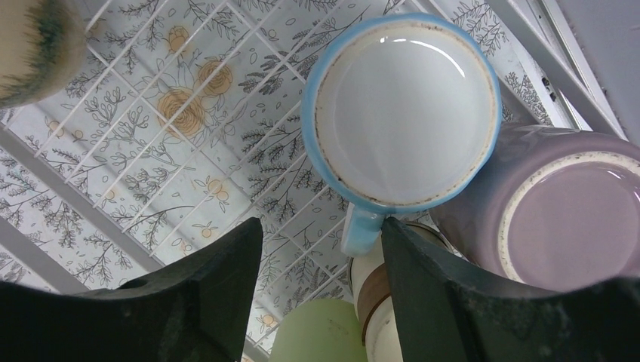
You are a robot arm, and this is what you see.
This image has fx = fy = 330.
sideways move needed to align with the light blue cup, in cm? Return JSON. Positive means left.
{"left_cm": -3.3}
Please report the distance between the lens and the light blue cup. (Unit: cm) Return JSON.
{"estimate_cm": 13.6}
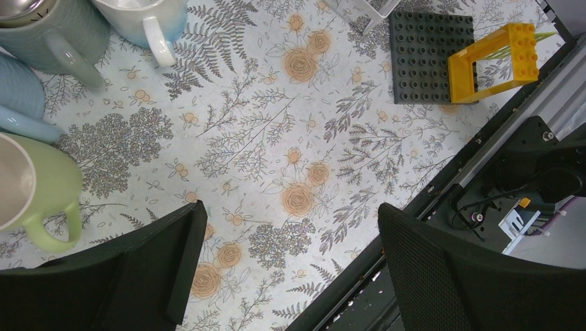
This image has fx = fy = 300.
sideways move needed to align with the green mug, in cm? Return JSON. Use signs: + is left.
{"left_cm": 20.1}
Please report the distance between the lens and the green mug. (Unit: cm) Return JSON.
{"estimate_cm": 23.7}
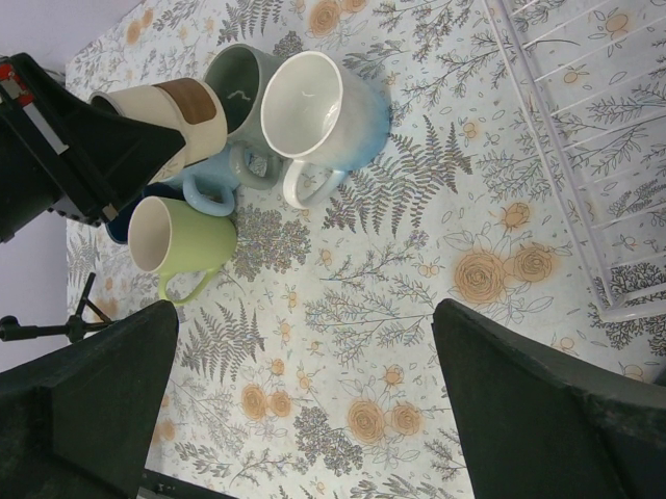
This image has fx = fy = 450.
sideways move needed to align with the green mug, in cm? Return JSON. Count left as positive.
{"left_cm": 12.8}
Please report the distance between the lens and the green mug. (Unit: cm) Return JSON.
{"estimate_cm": 46.1}
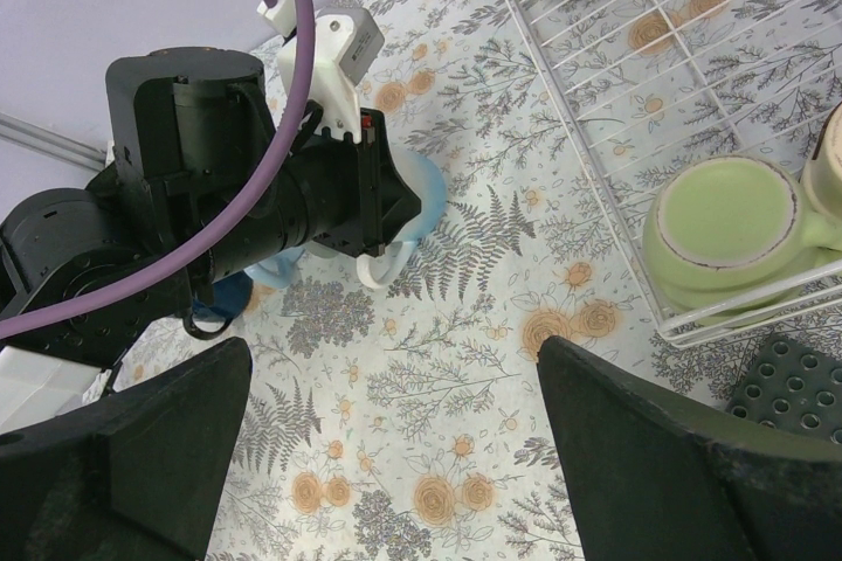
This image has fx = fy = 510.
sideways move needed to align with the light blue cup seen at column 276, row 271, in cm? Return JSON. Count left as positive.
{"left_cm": 13.1}
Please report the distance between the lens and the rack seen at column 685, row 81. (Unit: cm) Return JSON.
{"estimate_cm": 39.1}
